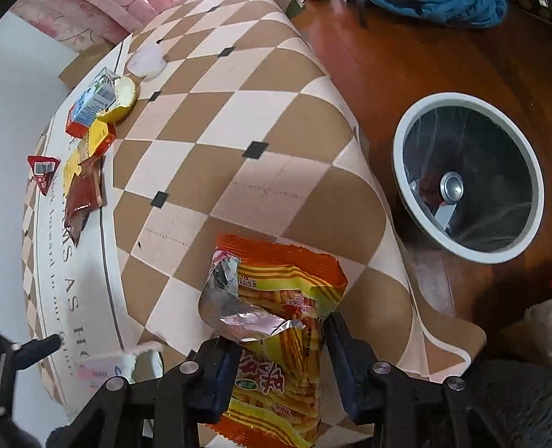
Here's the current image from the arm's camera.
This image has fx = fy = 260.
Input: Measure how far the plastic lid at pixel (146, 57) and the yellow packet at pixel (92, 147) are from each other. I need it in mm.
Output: 114 mm
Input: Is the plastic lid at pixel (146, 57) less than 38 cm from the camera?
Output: Yep
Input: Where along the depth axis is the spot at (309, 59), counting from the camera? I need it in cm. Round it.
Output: 17 cm
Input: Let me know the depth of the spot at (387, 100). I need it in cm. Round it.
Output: 60 cm
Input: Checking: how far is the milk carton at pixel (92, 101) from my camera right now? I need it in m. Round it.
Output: 0.22 m
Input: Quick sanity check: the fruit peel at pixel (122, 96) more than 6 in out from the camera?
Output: Yep
